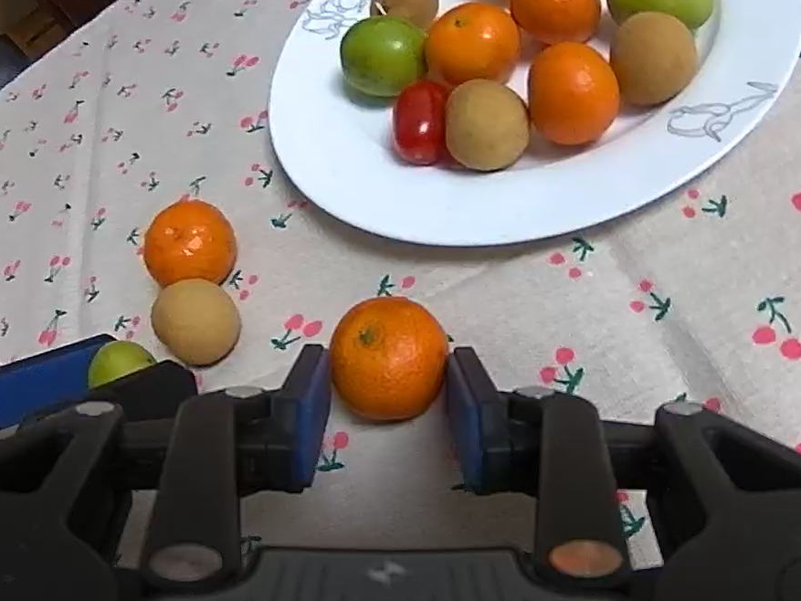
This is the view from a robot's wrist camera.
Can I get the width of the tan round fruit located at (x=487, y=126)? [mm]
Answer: Approx. 24 millimetres.
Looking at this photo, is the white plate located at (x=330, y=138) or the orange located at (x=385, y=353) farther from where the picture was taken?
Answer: The white plate.
